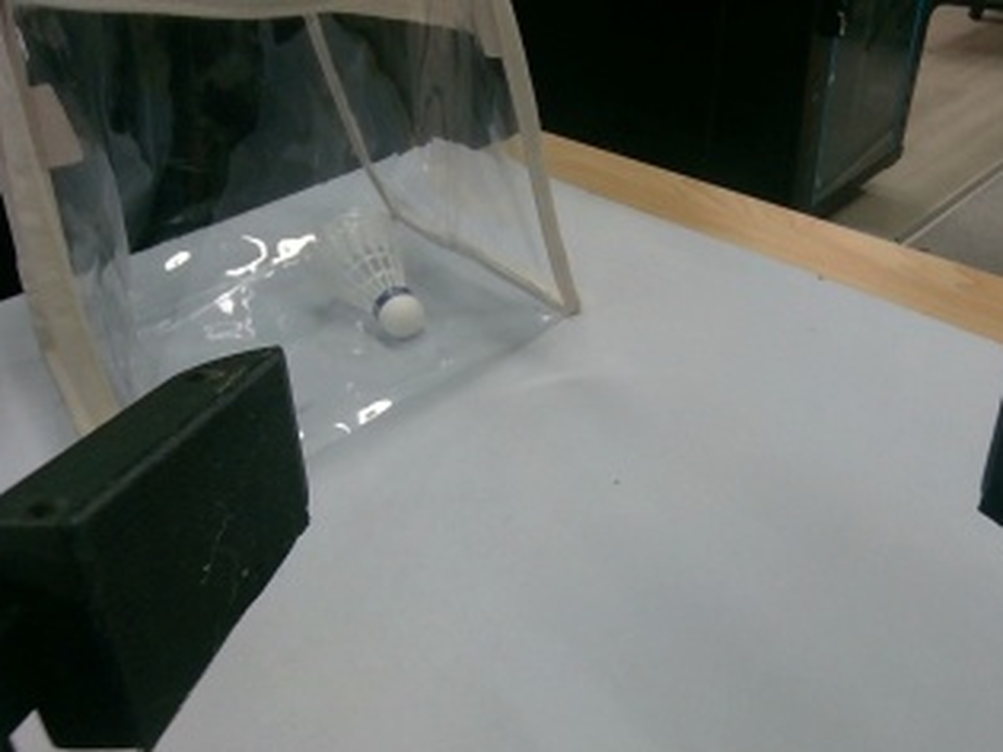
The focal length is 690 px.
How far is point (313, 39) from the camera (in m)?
0.421
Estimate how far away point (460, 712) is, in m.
0.237
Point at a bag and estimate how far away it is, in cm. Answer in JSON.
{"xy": [269, 167], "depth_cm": 48.5}
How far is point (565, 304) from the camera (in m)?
0.409
